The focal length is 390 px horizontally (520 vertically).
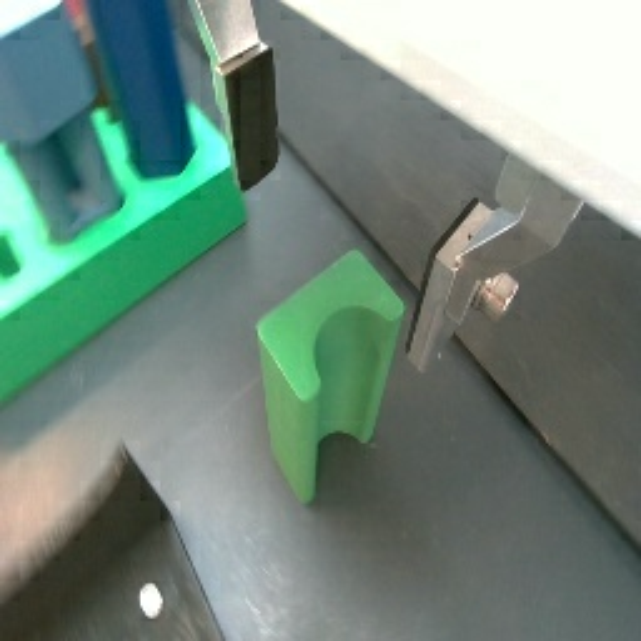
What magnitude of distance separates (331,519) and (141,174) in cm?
22.2

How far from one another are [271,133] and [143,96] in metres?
0.141

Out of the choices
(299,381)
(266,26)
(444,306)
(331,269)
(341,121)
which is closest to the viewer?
(444,306)

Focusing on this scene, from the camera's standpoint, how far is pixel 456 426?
0.258 m

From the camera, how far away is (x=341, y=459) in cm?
24.7

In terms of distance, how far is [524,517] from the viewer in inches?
9.18

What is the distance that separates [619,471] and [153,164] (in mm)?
333

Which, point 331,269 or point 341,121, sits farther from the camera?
point 341,121

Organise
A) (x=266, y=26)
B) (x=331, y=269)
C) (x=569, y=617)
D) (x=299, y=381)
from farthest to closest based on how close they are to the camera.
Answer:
1. (x=266, y=26)
2. (x=569, y=617)
3. (x=331, y=269)
4. (x=299, y=381)

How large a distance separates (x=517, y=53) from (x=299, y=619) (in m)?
0.212

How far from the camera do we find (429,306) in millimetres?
129

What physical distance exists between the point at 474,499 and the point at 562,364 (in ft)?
0.276

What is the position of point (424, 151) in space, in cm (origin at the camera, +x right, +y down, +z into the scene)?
(8.5, -9.7, 29.8)

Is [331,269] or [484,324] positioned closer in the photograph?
[331,269]

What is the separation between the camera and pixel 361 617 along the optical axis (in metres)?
0.208

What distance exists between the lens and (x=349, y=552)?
22.3cm

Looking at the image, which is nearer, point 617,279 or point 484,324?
point 617,279

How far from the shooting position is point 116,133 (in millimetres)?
310

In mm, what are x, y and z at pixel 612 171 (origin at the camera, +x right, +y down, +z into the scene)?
(51, -19, 67)

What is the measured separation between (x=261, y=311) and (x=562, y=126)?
24.4 cm

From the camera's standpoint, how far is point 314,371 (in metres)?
0.160

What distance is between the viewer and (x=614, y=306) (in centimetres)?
22.7

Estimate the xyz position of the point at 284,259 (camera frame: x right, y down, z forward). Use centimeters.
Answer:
(-2.4, -3.8, 32.2)
